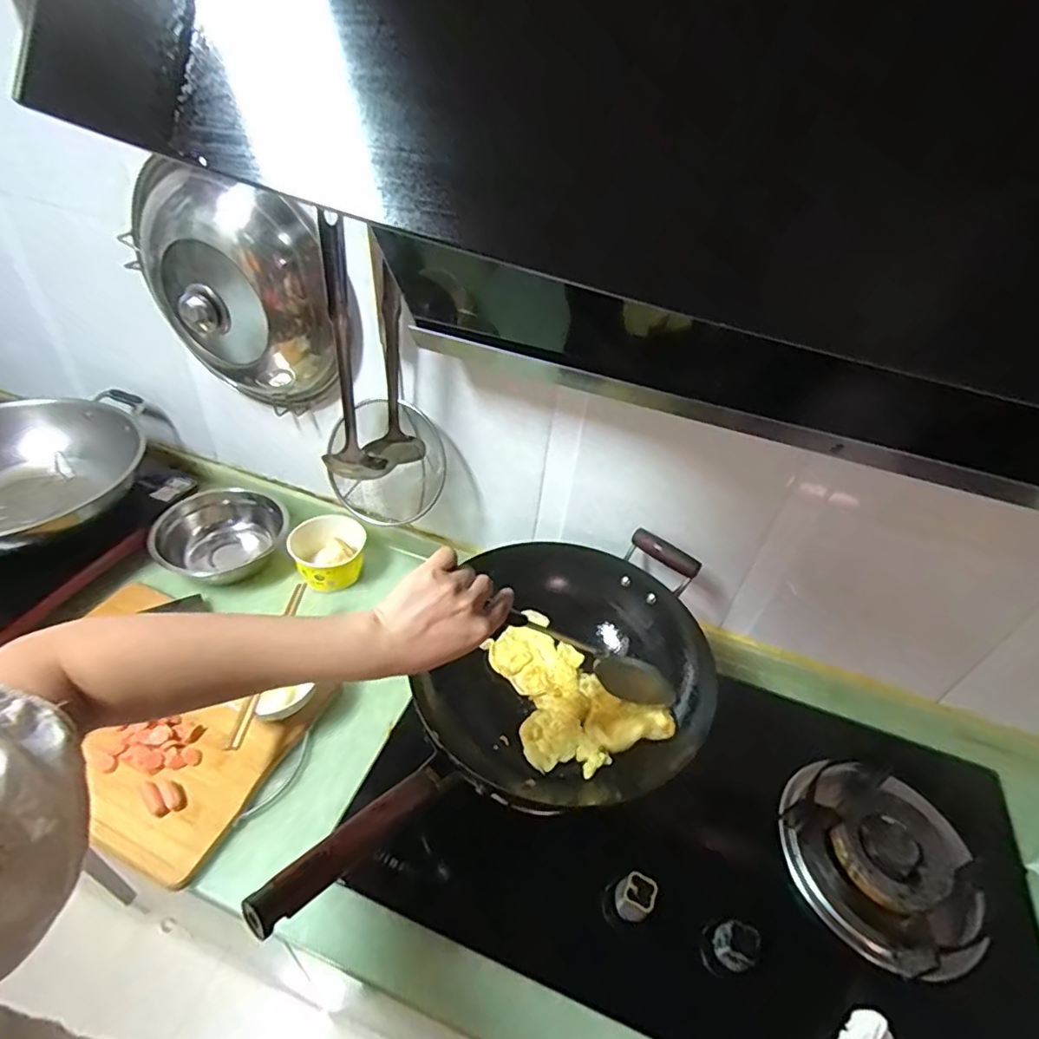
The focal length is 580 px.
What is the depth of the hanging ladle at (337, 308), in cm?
66.8
